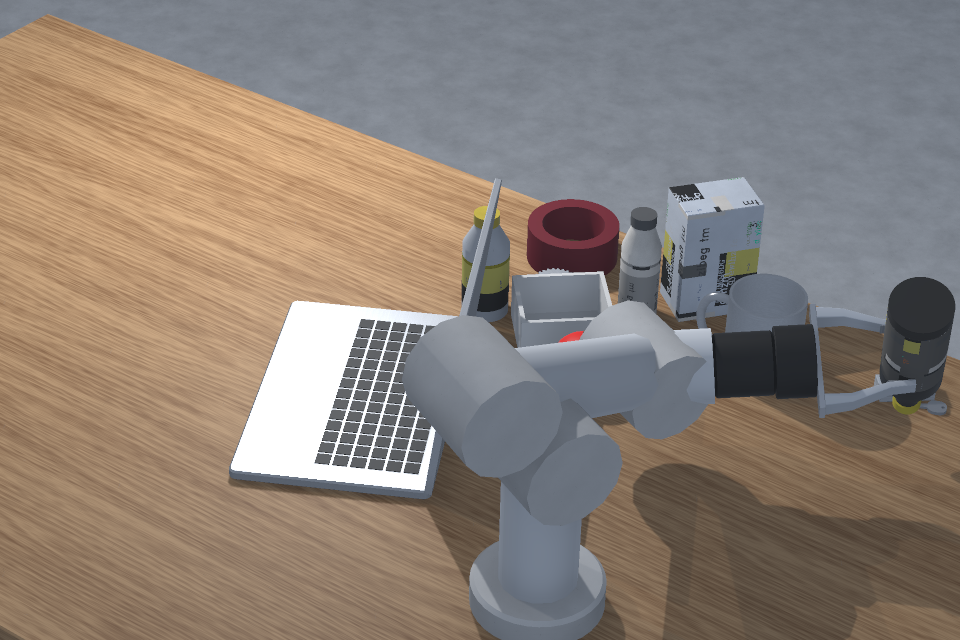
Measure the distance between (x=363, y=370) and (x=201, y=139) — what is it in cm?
57.0

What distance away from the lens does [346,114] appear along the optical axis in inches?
165.39

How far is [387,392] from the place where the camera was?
7.492ft

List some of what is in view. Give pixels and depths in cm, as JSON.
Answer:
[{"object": "bottle", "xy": [494, 267], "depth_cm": 237.2}, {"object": "box", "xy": [709, 243], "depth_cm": 236.7}]

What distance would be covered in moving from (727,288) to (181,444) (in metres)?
0.659

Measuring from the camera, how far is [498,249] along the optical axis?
2.363 metres

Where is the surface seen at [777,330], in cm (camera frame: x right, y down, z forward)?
(30.4, 1.1, 212.3)

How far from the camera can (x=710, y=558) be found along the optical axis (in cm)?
209.1

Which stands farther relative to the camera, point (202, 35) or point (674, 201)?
point (202, 35)

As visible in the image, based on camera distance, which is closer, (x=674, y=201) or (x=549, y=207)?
(x=674, y=201)

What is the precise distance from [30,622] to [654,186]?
221.1 centimetres

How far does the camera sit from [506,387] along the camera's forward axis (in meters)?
1.772

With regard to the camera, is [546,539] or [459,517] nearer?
[546,539]

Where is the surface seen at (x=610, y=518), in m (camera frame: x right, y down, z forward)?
(0.134, 0.204, 2.138)

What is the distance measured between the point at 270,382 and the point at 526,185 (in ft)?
5.772

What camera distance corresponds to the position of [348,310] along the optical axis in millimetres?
2409

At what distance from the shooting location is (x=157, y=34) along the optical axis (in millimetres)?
4464

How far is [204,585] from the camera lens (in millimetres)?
2046
